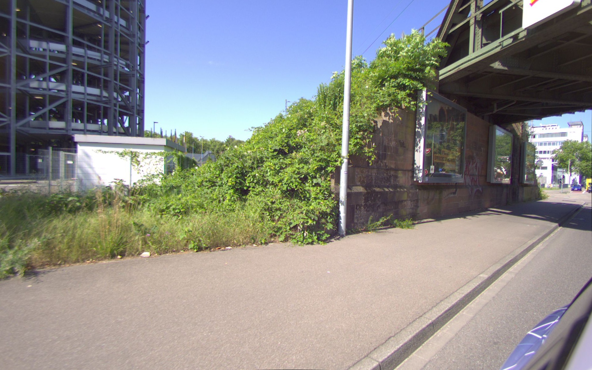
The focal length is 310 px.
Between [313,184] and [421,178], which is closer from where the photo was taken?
[313,184]

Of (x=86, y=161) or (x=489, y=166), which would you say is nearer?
(x=86, y=161)

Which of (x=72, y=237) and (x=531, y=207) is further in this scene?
(x=531, y=207)

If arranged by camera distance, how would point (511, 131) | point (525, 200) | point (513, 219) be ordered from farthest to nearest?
point (525, 200)
point (511, 131)
point (513, 219)

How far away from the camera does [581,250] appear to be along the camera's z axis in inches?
266

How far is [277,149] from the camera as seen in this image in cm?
887

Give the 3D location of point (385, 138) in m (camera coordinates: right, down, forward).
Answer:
(2.54, -1.13, 8.35)

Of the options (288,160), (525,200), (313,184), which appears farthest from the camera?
(525,200)

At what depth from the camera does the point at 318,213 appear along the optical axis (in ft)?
20.9

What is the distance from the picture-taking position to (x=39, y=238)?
4350mm

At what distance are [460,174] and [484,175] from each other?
14.7 feet

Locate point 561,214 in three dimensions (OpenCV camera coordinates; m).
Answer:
(11.89, 1.39, 13.48)

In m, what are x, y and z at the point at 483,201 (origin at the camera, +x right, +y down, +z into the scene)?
(9.18, 0.94, 14.66)

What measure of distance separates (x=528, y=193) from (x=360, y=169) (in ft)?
72.1

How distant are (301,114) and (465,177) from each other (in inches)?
329

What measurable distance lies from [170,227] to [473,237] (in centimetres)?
665

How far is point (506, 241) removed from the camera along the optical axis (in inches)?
274

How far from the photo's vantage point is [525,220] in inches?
419

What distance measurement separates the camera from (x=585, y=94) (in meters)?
13.9

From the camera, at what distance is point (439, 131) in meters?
10.2

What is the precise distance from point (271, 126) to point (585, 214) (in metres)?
15.8

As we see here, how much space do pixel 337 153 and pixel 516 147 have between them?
59.7ft

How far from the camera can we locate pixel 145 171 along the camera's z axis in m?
11.4
